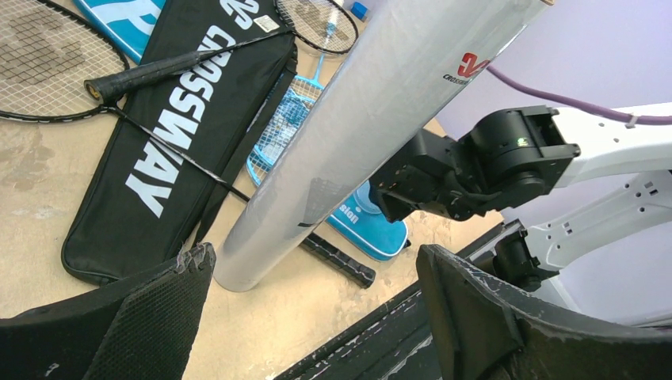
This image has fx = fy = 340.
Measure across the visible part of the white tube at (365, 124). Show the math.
Real size ~ 5.7 cm
Endpoints: (328, 85), (392, 153)
Size in pixels = sqrt((392 - 328)**2 + (153 - 85)**2) = 93 px
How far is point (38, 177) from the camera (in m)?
0.347
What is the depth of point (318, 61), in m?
0.718
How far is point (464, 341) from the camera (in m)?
0.108
